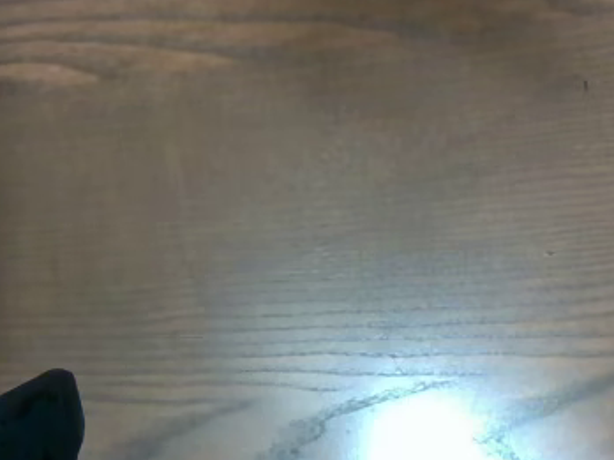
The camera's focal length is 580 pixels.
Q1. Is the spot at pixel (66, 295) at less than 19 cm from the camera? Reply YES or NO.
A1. NO

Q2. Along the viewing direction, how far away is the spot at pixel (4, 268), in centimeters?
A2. around 34 cm

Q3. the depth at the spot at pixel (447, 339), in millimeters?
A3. around 305 mm

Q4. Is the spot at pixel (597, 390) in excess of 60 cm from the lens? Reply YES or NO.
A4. NO

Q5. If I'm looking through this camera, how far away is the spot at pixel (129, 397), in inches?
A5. around 13 in

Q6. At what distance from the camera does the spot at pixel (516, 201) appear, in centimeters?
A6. around 29 cm

